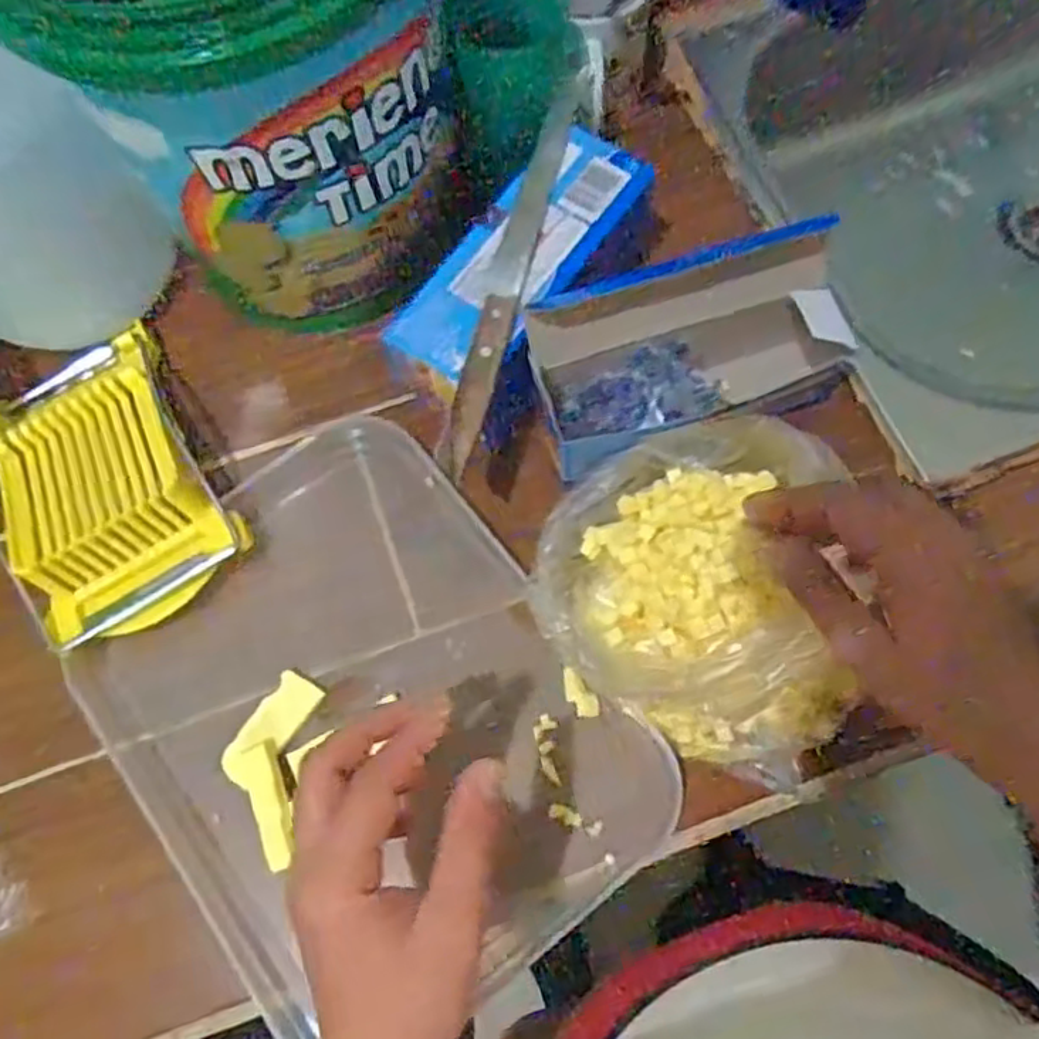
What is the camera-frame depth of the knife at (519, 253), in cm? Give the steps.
Edges: (568, 80), (452, 482)
Actual size parallel to the image plane ≈ 23.4 cm
Apparent size = √((568 − 452)² + (482 − 80)²) = 418 px
Focal length ≈ 820 px
Distance = focal length × actual size ÷ apparent size = 820 × 23.4 ÷ 418 = 45.9 cm
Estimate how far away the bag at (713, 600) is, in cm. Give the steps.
Edges: (770, 416), (772, 787)
Actual size parallel to the image plane ≈ 19.4 cm
Apparent size = √((772 − 770)² + (787 − 416)²) = 371 px
Distance = focal length × actual size ÷ apparent size = 820 × 19.4 ÷ 371 = 42.9 cm
